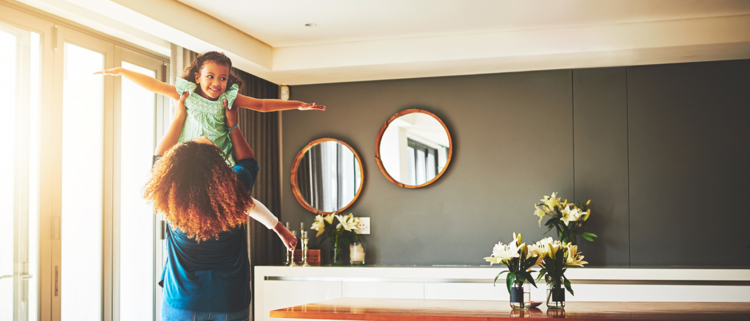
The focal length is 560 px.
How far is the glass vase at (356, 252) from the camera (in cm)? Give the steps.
Edges: (357, 241), (357, 265)
True span: about 17.3 cm
Apparent span = 265 - 241 = 24 px
Distance from the camera = focal length * true span / apparent span = 560 * 17.3 / 24 = 403.7 cm
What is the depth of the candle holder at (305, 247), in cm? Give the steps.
Edges: (303, 229), (305, 266)
True span: about 26.4 cm
Apparent span = sqrt((305 - 303)^2 + (266 - 229)^2) = 37 px
Distance from the camera = focal length * true span / apparent span = 560 * 26.4 / 37 = 399.6 cm
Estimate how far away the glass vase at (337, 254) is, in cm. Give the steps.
Edges: (336, 243), (337, 265)
True span: about 16.3 cm
Apparent span = sqrt((337 - 336)^2 + (265 - 243)^2) = 22 px
Distance from the camera = focal length * true span / apparent span = 560 * 16.3 / 22 = 414.9 cm
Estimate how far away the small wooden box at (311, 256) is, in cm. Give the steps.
Edges: (293, 257), (320, 257)
True span: about 19.8 cm
Apparent span = 320 - 293 = 27 px
Distance from the camera = focal length * true span / apparent span = 560 * 19.8 / 27 = 410.7 cm
